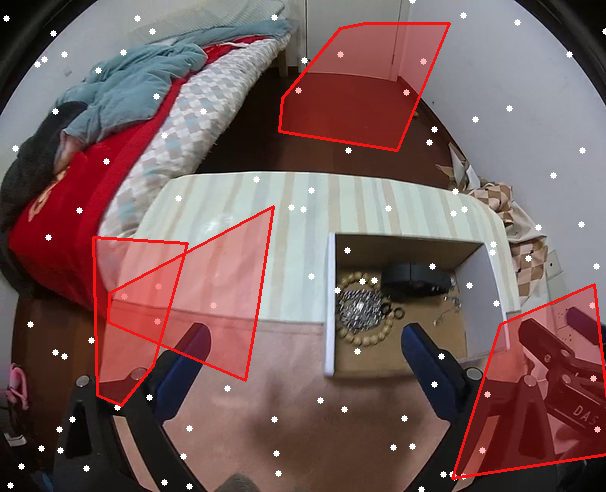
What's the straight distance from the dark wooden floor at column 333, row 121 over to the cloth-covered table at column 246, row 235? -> Roughly 122.3 cm.
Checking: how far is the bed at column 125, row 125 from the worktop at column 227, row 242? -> About 46.8 cm apart.
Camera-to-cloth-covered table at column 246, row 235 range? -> About 28.8 cm from the camera.
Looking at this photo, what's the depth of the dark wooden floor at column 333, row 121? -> I'd say 120.1 cm.
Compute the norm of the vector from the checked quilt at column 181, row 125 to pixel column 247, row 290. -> Looks like 42.5 cm.
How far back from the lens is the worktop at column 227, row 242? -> Looks like 28.3 cm.
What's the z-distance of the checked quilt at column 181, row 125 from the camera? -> Depth: 40.9 cm.
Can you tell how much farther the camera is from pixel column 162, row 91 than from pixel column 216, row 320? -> Pixel column 162, row 91 sits 17.3 cm further back.
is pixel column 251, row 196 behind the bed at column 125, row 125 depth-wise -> no
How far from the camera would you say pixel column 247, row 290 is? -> Approximately 25.4 cm.
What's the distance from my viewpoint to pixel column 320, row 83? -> Around 151.6 cm.
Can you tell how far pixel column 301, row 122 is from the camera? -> Around 118.4 cm.
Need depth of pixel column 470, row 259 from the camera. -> Roughly 22.3 cm.
